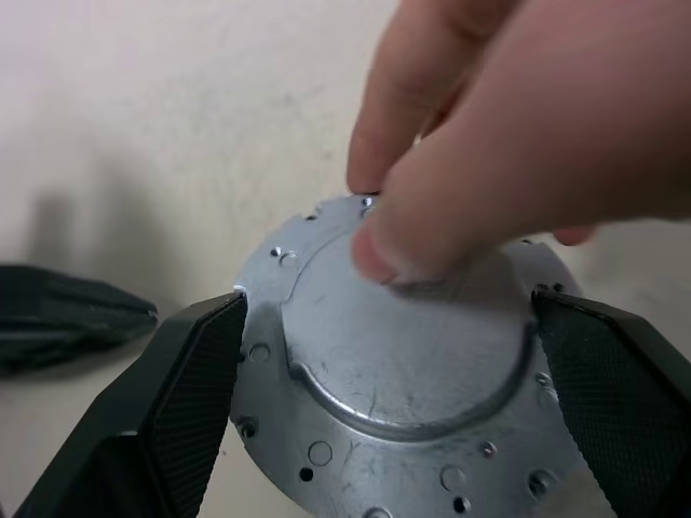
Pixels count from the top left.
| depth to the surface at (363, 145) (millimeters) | 119 |
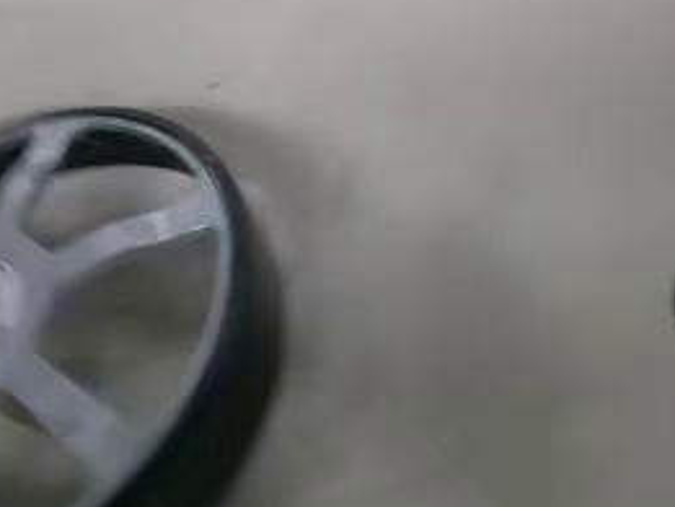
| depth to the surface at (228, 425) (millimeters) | 127 |
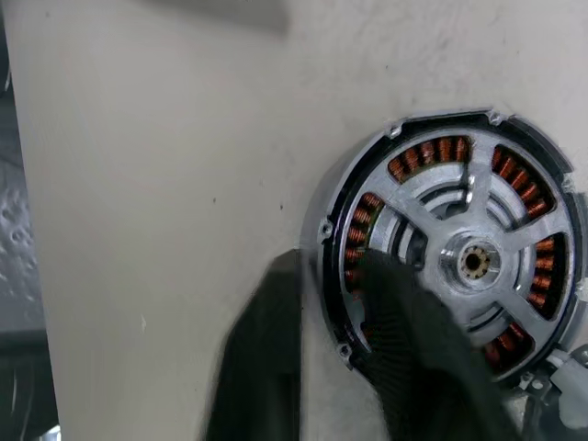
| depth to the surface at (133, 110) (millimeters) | 114 |
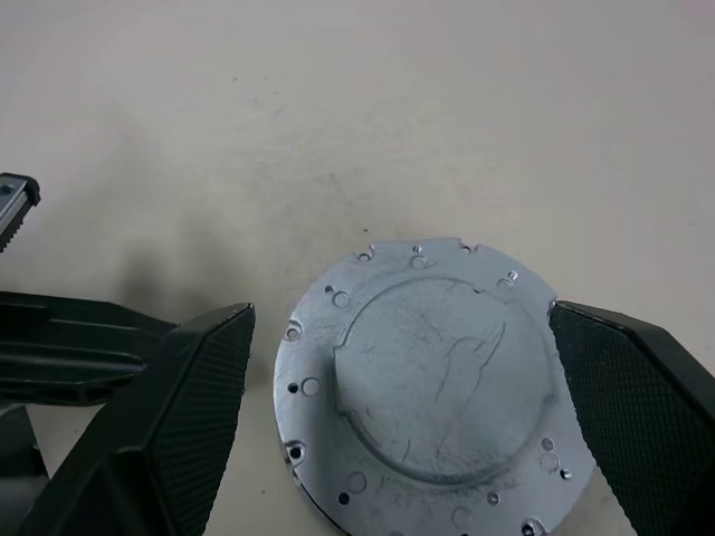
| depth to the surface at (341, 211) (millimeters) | 223 |
